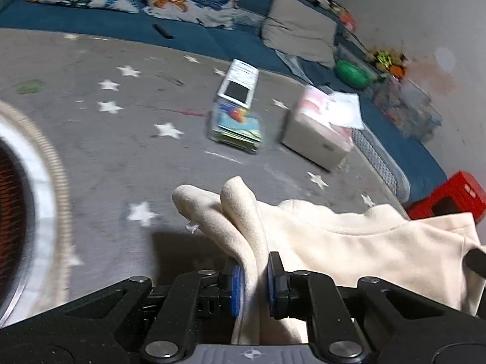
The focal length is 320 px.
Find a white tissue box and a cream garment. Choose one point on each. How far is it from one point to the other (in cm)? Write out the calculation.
White tissue box: at (309, 134), depth ≈ 40.4 cm
Cream garment: at (420, 256), depth ≈ 20.6 cm
Offset in the image plane ≈ 12.8 cm
Depth offset = 40.4 - 20.6 = 19.8 cm
Straight-line distance = √(offset in the image plane² + depth offset²) = √(12.8² + 19.8²) = 23.6 cm
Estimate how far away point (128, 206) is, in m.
0.242
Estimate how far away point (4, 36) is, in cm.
30.4
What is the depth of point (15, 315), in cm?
13.9
